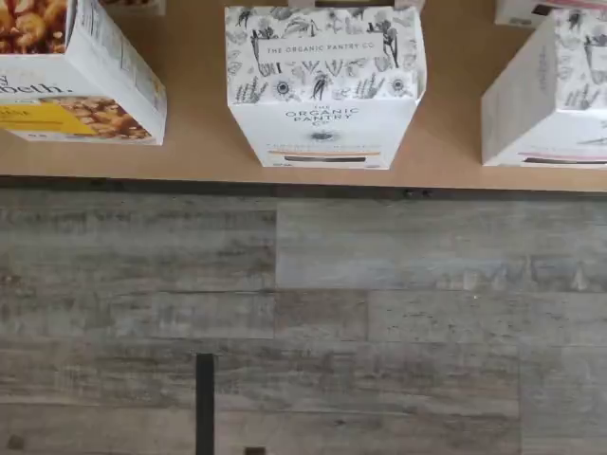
Query: When you look at this picture and think about how far things are from the camera, which would you say is nearer, the spot at [554, 16] or the spot at [297, 237]?
Result: The spot at [554, 16]
